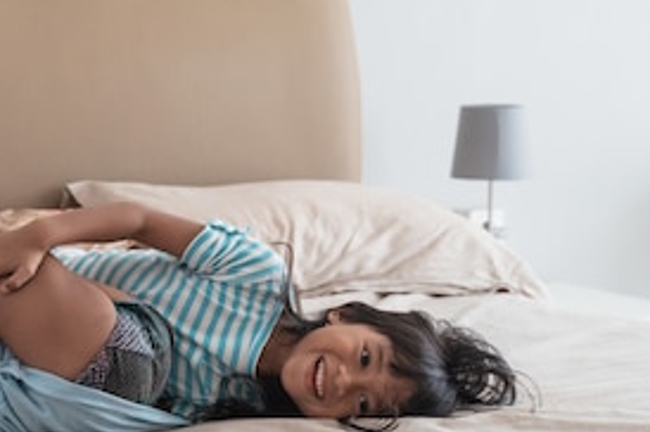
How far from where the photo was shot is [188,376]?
201 cm

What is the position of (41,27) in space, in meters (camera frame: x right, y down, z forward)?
(-0.53, -0.36, 2.96)

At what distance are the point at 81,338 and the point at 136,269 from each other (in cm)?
24

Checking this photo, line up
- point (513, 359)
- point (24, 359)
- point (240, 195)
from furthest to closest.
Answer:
point (240, 195), point (513, 359), point (24, 359)

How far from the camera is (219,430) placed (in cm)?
191

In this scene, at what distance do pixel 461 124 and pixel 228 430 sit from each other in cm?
163

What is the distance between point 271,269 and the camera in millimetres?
2074

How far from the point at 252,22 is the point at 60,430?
1480 mm

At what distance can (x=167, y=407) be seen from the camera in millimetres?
2019

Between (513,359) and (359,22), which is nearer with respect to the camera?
(513,359)

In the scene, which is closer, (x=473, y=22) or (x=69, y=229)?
(x=69, y=229)

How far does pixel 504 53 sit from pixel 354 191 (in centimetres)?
93

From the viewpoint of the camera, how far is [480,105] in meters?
3.43

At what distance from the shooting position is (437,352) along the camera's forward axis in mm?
2009

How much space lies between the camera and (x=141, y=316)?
201 cm

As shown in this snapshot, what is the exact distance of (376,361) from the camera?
6.41 feet

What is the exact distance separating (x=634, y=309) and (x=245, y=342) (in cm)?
150

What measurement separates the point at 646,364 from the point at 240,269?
61 cm

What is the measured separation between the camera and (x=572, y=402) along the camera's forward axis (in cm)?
205

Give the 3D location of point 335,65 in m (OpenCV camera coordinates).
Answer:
(0.02, -0.31, 3.31)

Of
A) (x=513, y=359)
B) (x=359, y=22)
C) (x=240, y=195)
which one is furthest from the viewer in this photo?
(x=359, y=22)

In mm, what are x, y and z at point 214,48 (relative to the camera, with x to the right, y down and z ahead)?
(-219, -333, 3146)

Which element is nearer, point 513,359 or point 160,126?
point 513,359
